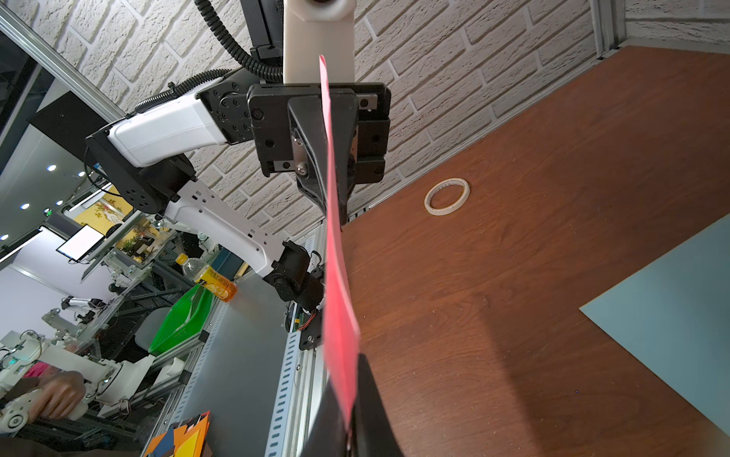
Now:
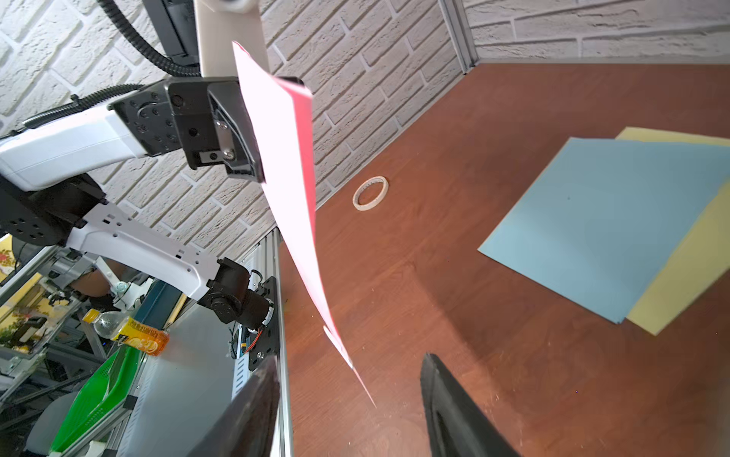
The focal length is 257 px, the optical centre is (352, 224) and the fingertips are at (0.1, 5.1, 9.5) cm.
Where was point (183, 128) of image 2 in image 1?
[260, 140]
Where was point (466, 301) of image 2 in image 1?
[549, 369]
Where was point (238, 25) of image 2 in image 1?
[328, 34]
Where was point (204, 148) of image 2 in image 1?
[278, 158]
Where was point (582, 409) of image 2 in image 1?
out of view
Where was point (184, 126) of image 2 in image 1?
[261, 137]
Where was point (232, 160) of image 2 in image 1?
[303, 176]
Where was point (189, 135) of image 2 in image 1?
[265, 146]
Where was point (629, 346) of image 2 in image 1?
out of view
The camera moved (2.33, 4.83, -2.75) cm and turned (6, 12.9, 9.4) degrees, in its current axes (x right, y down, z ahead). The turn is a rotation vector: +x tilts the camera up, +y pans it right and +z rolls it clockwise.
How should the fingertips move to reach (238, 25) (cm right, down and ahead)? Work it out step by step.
Same point in image 1: (328, 34)
Lens distortion: small, but non-square pixels can throw off triangulation
Estimated depth ≈ 18.4 cm
Right of the camera ≈ -8.1 cm
Down from the camera ≈ -13.3 cm
From the fingertips = (right, down, depth) − fingertips = (-8.1, -13.3, 18.4) − (0.1, 5.1, 9.5) = (-8.2, -18.4, 8.9) cm
Between the fingers? no
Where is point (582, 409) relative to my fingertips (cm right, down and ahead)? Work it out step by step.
Same point in image 1: out of view, so can't triangulate
Estimated depth ≈ 21.2 cm
Right of the camera ≈ 19.1 cm
Down from the camera ≈ 14.2 cm
From the fingertips = (right, down, depth) − fingertips = (19.1, 14.2, 21.2) − (0.1, 5.1, 9.5) = (19.0, 9.1, 11.7) cm
Between the fingers? no
